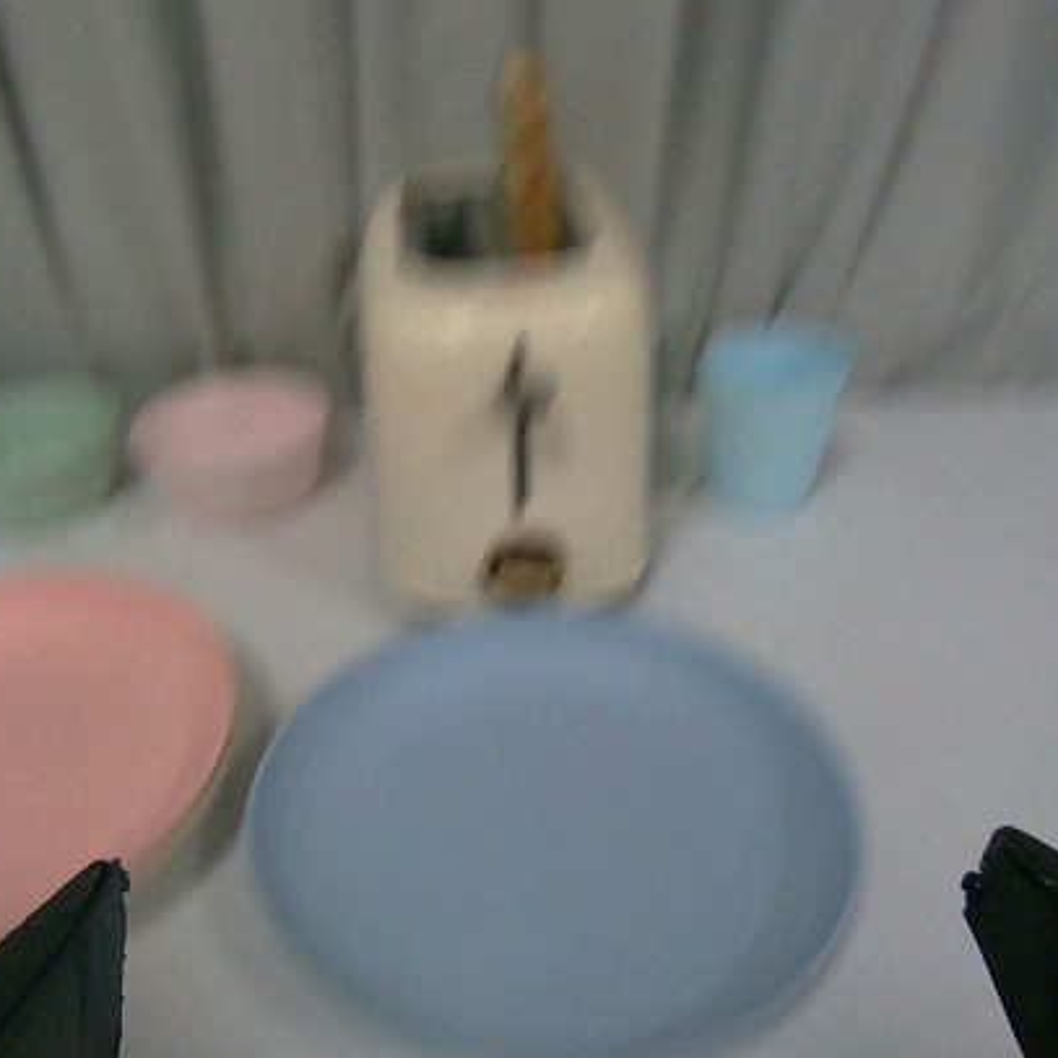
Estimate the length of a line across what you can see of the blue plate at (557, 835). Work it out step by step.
Real span ≈ 21.6 cm
Edges: (267, 894), (845, 789)
Span in pixels = √((845 − 267)² + (894 − 789)²) = 587 px
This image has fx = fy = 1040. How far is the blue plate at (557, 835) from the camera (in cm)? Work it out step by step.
Distance = focal length × real span ÷ span in pixels = 1040 × 21.6 ÷ 587 = 38.3 cm
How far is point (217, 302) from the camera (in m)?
0.637
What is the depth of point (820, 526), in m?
0.565
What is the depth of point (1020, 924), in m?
0.091
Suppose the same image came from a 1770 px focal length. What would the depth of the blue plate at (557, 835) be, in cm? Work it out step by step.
Distance = focal length × real span ÷ span in pixels = 1770 × 21.6 ÷ 587 = 65.1 cm
